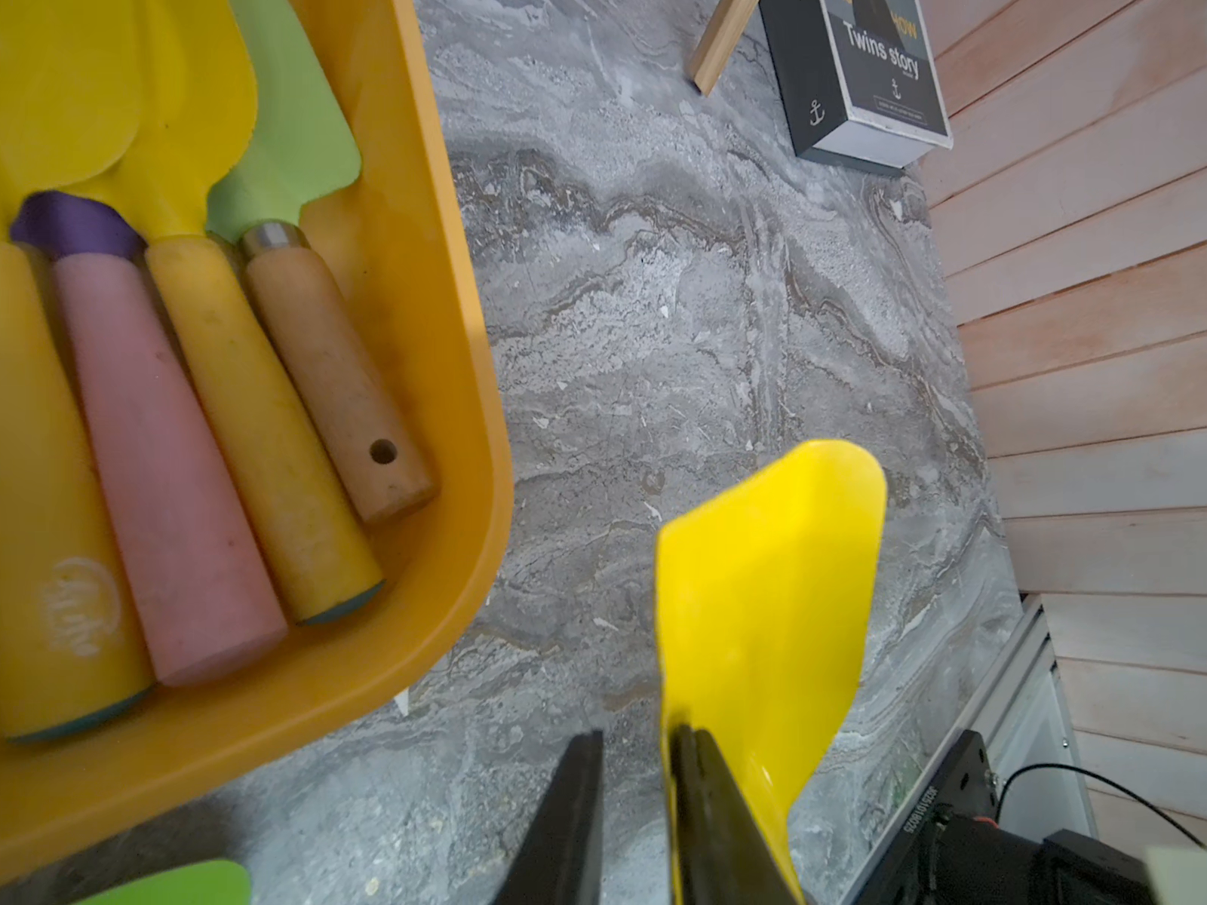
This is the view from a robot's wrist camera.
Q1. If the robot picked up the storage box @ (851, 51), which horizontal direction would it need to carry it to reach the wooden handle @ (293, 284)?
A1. Left.

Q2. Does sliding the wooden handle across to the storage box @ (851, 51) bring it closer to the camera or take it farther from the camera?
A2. Farther.

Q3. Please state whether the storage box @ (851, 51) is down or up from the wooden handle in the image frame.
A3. Up.

